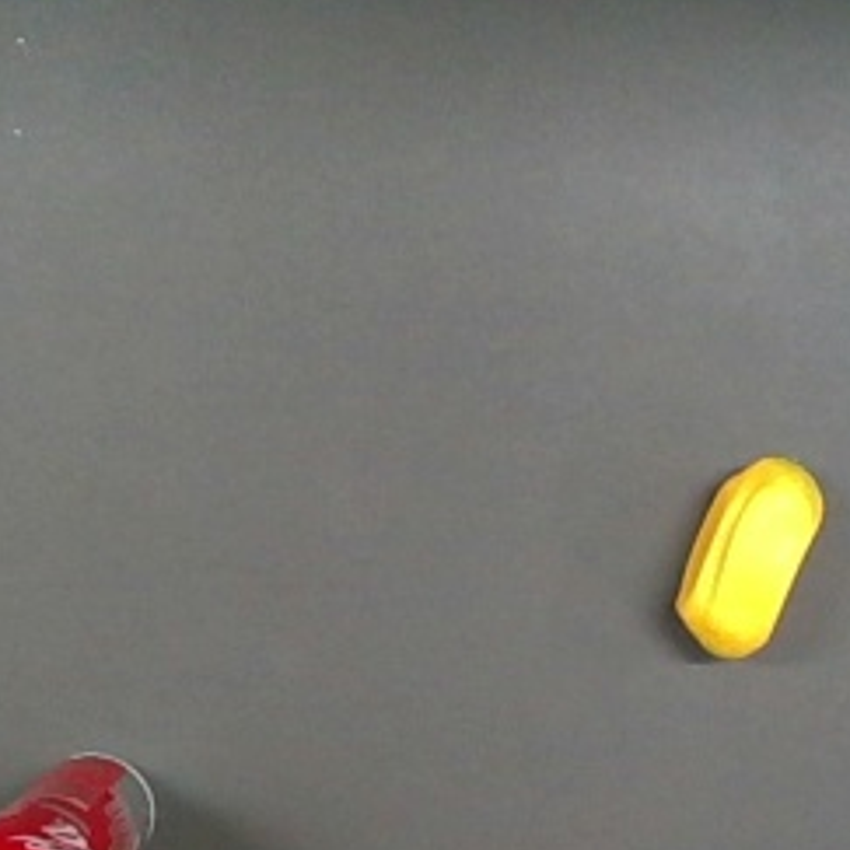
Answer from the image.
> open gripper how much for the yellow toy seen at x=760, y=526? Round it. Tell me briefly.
Something like 4 cm.
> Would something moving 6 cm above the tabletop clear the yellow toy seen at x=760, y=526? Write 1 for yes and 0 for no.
1
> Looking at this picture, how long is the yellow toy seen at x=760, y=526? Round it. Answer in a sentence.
I'd put the yellow toy seen at x=760, y=526 at 8 cm.
